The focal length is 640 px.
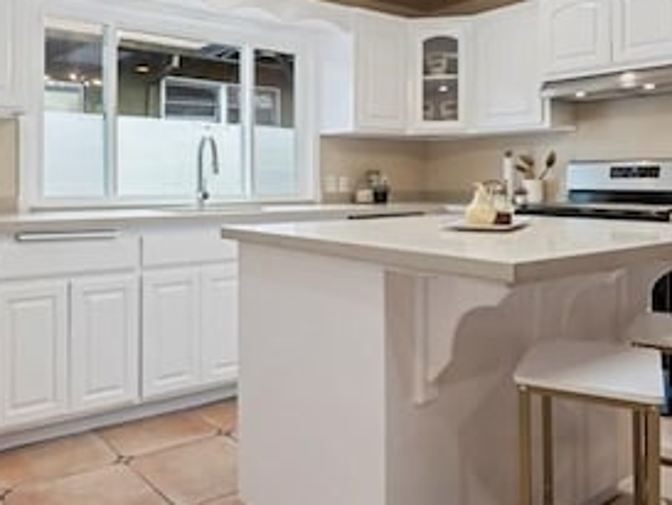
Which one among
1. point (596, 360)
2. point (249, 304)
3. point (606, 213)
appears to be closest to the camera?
point (596, 360)

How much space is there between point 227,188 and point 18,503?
2.21 metres

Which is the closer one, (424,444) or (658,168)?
(424,444)

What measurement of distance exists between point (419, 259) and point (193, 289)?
1949mm

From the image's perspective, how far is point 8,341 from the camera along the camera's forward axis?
97.7 inches

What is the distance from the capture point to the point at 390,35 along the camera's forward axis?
4.19 m

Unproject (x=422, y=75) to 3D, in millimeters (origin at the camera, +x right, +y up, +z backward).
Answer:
(564, 1228, -4332)

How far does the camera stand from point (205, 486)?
2.36 metres

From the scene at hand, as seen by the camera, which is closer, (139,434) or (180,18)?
(139,434)

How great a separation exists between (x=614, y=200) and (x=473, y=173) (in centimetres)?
107

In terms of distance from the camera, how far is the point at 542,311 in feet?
6.48

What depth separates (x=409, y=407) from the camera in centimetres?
161

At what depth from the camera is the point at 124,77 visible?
3.37m

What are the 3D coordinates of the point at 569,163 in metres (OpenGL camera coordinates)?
(1.42, 0.58, -4.13)

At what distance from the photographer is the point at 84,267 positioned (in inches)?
105

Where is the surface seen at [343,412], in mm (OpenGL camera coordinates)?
(5, -382, -1648)

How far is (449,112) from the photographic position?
4355 mm

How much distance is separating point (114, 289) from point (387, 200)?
2.37 m

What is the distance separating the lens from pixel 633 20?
11.0 feet

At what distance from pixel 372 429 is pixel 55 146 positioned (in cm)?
239

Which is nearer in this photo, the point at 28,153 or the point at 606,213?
the point at 28,153

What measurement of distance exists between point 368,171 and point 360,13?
114cm

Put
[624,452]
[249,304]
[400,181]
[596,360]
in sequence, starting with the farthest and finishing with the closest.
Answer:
[400,181] > [624,452] > [249,304] > [596,360]
